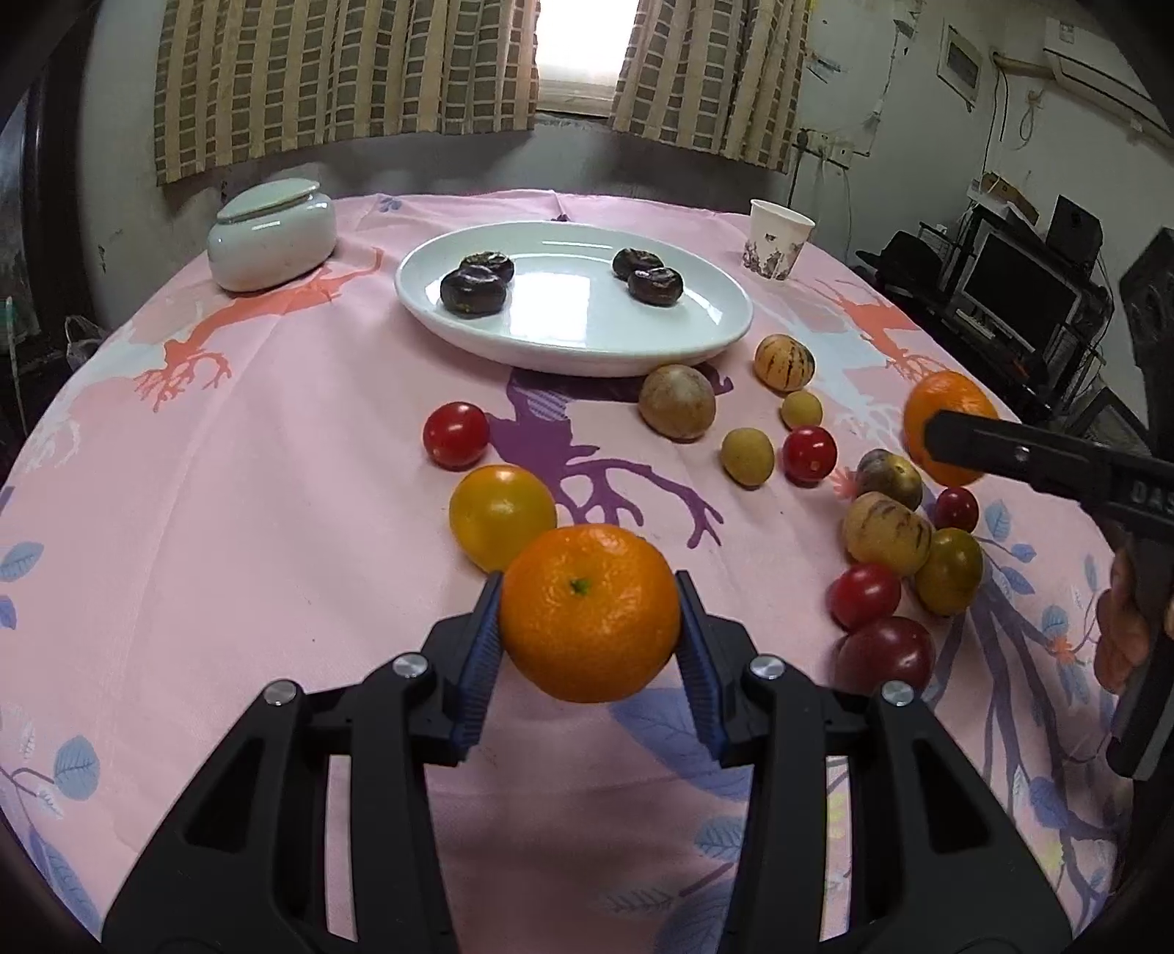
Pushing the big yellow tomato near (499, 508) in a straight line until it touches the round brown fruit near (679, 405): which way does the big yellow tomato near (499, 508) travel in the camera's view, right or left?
Right
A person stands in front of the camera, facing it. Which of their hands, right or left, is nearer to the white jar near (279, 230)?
Right
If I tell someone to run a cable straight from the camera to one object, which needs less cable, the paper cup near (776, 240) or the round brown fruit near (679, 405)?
The round brown fruit
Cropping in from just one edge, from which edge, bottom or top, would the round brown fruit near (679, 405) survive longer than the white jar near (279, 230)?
Top
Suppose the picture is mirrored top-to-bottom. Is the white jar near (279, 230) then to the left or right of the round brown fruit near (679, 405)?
Left
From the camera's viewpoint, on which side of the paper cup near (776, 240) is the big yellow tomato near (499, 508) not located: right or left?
Right
